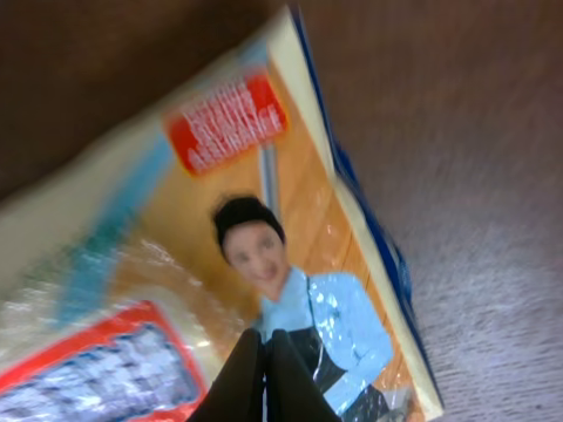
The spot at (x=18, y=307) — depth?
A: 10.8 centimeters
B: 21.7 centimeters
A

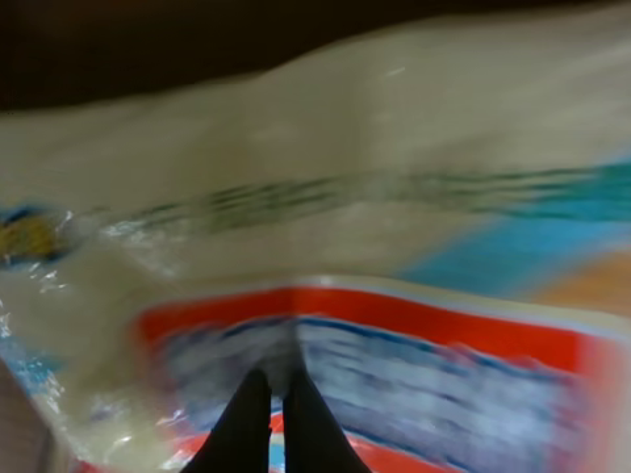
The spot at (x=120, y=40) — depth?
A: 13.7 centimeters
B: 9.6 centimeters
B

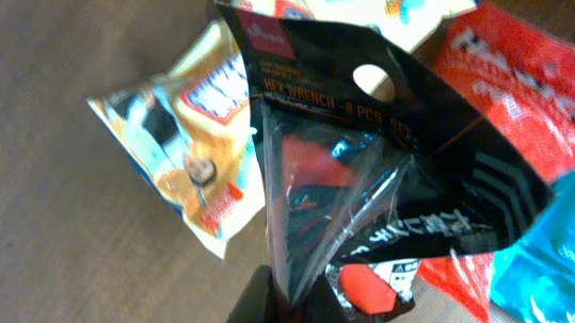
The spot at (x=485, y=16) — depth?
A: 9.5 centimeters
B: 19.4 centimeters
B

